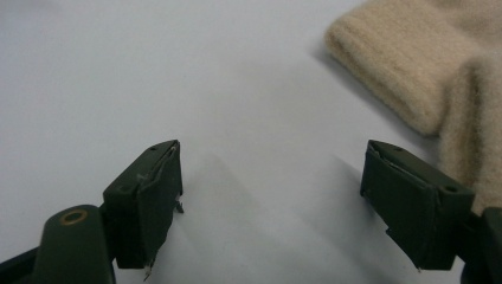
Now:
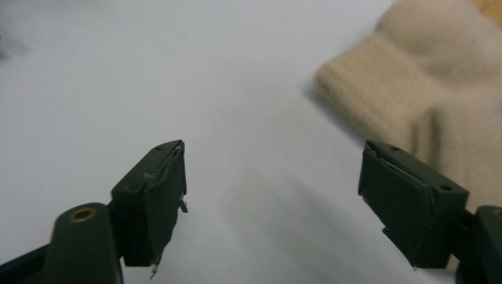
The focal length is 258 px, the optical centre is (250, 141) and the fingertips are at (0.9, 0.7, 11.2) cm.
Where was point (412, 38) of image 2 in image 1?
out of view
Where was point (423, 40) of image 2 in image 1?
out of view
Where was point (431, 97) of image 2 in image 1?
[466, 53]
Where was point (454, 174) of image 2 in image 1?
[496, 137]
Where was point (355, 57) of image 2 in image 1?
[374, 8]
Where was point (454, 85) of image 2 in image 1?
[492, 41]
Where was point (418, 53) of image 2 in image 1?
[449, 5]
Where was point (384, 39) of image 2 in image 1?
out of view
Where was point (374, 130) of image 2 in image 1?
[397, 91]
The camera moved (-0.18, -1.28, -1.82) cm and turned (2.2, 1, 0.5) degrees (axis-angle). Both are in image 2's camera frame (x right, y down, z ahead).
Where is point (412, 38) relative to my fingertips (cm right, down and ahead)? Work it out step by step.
Same point in image 1: out of view, so can't triangulate
Depth by eye: about 15.0 cm
Right of the camera = (x - centre x) * depth / focal length = (412 - 250) * 15.0 / 258 = 9.4 cm
Down from the camera = (y - centre y) * depth / focal length = (38 - 141) * 15.0 / 258 = -6.0 cm
Offset = (right, down, depth) - fingertips = (9.4, -6.0, 15.0) - (0.9, 0.7, 11.2) = (8.5, -6.7, 3.8) cm
Between the fingers? no
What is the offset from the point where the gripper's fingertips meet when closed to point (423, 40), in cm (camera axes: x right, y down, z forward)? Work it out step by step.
Same point in image 1: out of view, so can't triangulate
Depth by eye: about 15.0 cm
Right of the camera = (x - centre x) * depth / focal length = (423 - 250) * 15.0 / 258 = 10.1 cm
Down from the camera = (y - centre y) * depth / focal length = (40 - 141) * 15.0 / 258 = -5.9 cm
Offset = (right, down, depth) - fingertips = (10.1, -5.9, 15.0) - (0.9, 0.7, 11.2) = (9.2, -6.6, 3.8) cm
Between the fingers? no
